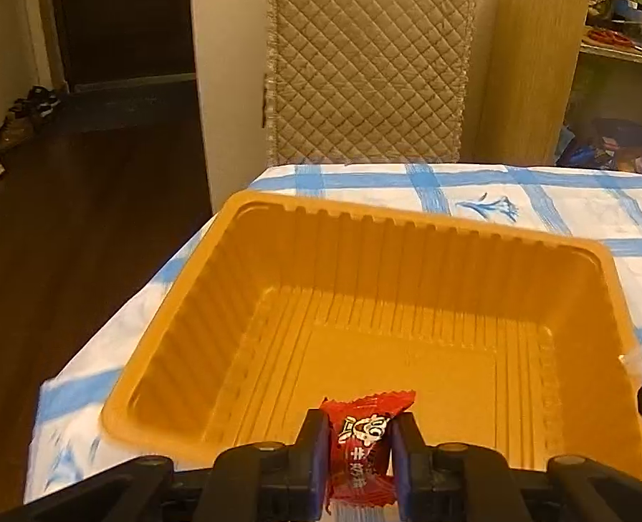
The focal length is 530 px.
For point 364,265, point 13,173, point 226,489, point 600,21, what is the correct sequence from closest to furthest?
point 226,489
point 364,265
point 600,21
point 13,173

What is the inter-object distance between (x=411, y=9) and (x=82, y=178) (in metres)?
1.563

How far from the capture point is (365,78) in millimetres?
1066

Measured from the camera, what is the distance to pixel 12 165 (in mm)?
2144

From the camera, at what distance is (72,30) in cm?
261.0

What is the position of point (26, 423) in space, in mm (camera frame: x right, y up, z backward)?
(-742, -389, -1145)

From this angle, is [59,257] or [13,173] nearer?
[59,257]

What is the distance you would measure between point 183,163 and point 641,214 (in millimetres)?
1855

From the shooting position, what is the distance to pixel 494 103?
1.249 meters

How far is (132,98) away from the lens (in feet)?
8.629

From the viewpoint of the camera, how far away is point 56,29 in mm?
2564

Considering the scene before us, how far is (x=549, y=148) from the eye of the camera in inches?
39.10

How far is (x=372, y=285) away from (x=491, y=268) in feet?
0.281

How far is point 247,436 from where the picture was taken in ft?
0.982

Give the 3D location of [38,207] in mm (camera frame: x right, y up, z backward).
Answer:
(-1105, 220, -1875)

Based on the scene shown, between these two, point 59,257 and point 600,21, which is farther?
point 59,257

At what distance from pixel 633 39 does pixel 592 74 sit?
0.303m

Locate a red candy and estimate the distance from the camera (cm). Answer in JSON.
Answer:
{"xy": [365, 448], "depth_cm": 13.6}
